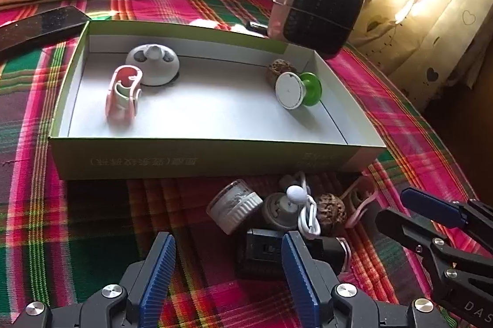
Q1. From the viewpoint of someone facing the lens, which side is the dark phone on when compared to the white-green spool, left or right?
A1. right

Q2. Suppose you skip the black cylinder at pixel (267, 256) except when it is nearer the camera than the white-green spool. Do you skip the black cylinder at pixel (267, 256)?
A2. no

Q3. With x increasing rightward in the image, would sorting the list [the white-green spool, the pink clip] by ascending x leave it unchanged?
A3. no

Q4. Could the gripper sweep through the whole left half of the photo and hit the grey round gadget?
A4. yes

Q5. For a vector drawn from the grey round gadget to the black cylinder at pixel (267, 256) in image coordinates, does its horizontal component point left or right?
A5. right

